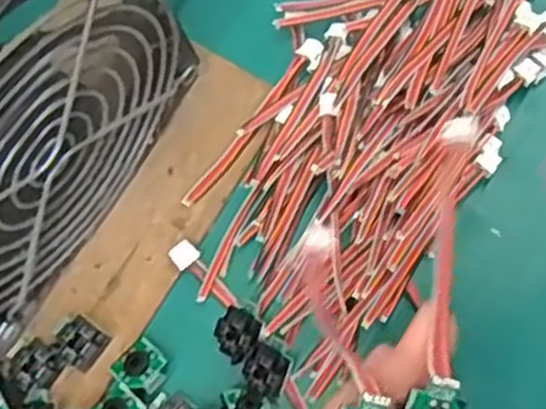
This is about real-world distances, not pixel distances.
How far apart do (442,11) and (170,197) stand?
121 mm

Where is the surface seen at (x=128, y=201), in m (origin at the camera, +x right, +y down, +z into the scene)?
(-0.050, -0.002, 0.300)

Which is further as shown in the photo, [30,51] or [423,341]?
[30,51]

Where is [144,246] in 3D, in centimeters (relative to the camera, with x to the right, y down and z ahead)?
(-4.4, 1.4, 29.7)

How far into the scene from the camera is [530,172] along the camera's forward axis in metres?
0.29

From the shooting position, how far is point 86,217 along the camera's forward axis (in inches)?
11.23

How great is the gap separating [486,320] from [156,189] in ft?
0.42

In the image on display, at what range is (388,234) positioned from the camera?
0.883 ft

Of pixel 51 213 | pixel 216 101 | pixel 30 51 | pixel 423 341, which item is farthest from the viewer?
pixel 216 101

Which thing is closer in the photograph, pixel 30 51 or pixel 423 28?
pixel 30 51

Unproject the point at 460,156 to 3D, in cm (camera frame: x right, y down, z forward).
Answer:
(6.9, -1.7, 28.2)

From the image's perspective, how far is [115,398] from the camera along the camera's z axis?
27.8 cm

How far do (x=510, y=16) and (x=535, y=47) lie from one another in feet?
0.05

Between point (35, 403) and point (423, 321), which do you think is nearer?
point (423, 321)

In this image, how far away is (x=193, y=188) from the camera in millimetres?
298

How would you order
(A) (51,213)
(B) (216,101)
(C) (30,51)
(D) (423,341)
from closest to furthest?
(D) (423,341), (C) (30,51), (A) (51,213), (B) (216,101)

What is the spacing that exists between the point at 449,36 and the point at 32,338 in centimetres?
17.9

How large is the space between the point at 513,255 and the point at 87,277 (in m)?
0.15

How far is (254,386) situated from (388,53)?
0.12 metres

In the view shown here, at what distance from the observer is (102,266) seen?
0.30 metres

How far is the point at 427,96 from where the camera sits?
27.5cm

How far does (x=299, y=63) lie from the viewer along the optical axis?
299mm

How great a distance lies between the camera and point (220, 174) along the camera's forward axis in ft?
0.98
